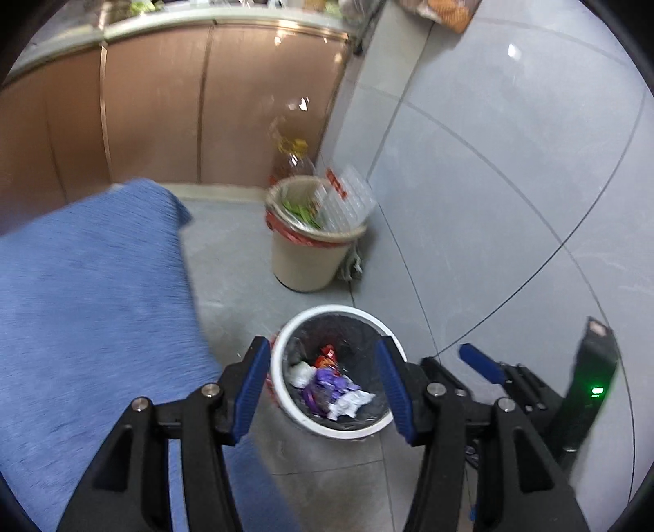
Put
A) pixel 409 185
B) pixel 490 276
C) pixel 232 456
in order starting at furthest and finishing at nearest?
pixel 409 185
pixel 490 276
pixel 232 456

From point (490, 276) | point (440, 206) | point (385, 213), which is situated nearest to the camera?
point (490, 276)

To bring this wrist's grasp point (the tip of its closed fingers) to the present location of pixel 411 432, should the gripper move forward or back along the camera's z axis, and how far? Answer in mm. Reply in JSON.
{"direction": "back", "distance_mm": 68}

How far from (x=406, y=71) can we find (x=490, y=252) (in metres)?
0.545

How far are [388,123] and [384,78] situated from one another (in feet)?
0.478

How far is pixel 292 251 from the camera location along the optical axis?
66.2 cm

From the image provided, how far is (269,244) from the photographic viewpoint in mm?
895

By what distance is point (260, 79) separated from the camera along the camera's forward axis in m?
0.602

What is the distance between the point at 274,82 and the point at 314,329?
2.461 ft

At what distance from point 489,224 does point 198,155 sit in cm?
93.5

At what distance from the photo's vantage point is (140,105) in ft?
1.803

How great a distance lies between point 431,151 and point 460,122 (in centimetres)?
10.4

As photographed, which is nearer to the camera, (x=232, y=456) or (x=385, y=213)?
(x=232, y=456)

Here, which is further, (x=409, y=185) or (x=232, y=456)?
(x=409, y=185)

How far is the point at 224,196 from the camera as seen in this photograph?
3.108ft

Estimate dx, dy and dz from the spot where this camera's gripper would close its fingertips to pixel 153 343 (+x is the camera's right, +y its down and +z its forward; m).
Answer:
(-0.132, 0.018, 0.027)

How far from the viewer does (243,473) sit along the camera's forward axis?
0.401 feet

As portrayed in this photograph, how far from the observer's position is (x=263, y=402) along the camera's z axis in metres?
0.555

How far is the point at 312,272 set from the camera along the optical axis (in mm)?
718

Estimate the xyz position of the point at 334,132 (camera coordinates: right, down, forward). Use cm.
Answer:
(3.3, -44.2, 68.6)

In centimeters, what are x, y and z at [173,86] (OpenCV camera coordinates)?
(-50.3, -63.0, 54.0)

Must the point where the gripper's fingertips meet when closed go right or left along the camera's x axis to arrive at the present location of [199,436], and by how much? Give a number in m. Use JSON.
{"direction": "left", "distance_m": 0.034}

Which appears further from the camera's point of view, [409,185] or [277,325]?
[277,325]

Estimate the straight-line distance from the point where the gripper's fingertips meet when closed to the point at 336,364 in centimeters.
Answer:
44.5

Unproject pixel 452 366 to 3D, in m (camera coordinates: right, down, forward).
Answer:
(0.225, 0.158, 0.379)

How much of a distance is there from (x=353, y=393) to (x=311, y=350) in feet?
0.425

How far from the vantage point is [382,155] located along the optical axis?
26.77 inches
